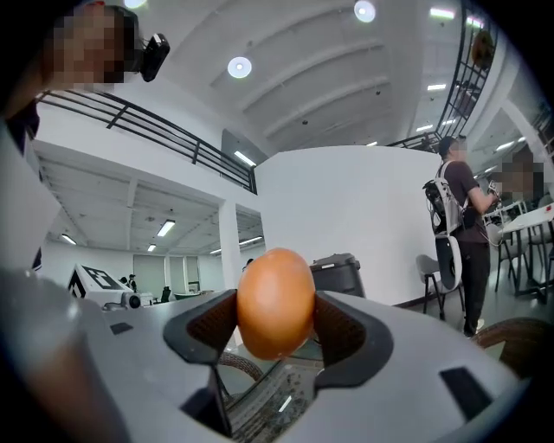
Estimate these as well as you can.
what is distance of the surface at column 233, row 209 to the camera Estimated at 217.3 centimetres.
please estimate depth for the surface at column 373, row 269 Around 161.6 centimetres.
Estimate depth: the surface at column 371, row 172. That's 174.8 centimetres.
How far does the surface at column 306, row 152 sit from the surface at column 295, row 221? 140.7 centimetres or so.
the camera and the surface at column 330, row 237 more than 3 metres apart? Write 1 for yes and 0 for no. 0
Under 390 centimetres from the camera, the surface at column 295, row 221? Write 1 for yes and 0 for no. 1
